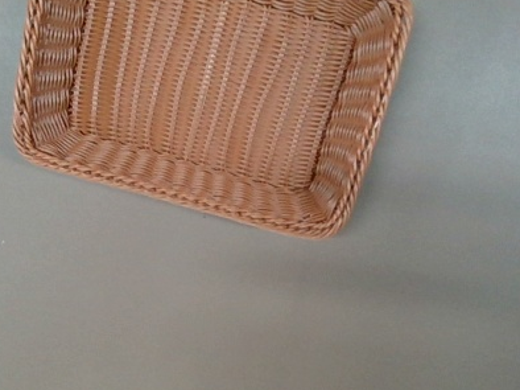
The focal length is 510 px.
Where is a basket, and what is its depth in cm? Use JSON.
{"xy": [209, 70], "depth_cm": 53.4}
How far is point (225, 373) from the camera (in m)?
0.630
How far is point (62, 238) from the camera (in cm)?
59.4
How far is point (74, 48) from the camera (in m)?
0.530
